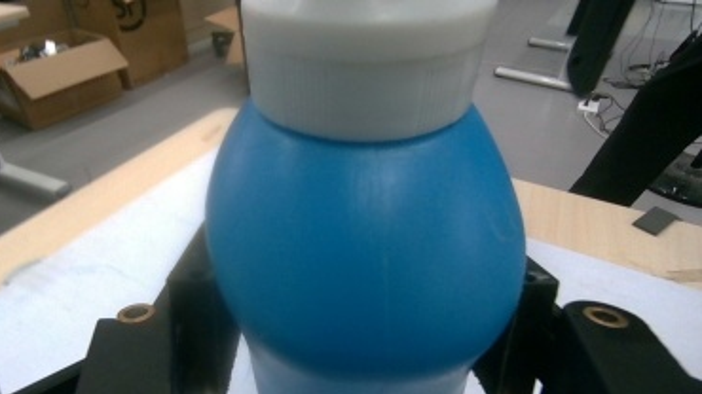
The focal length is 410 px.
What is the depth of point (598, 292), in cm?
29.0
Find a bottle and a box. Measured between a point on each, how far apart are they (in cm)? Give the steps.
Bottle: at (365, 224), depth ≈ 5.5 cm
Box: at (44, 89), depth ≈ 187.6 cm
Difference across the image ≈ 134.2 cm
Depth difference = 187.6 - 5.5 = 182.1 cm
Distance = √(difference across the image² + depth difference²) = √(134.2² + 182.1²) = 226.2 cm
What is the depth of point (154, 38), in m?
2.352
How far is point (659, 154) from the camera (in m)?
1.037
